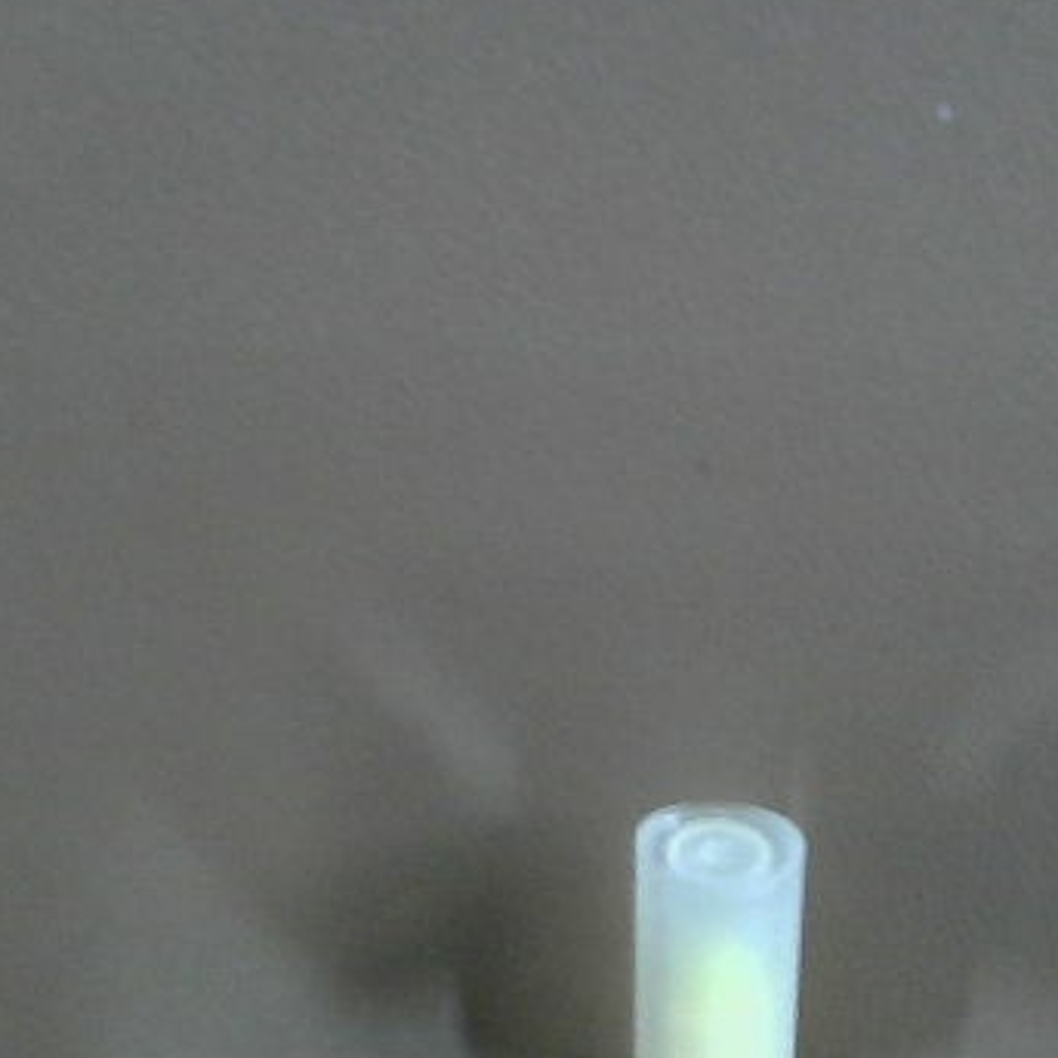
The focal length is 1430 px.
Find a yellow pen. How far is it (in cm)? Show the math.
Position in the image: (717, 1034)
Opposite edges: (633, 1010), (797, 1010)
Size in the image = 797 − 633 = 164 px
Actual size ≈ 1.6 cm
Distance = focal length × actual size / size in the image = 1430 × 1.6 / 164 = 14.0 cm
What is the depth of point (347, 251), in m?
0.129
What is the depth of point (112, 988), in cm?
15.1
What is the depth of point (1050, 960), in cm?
15.2
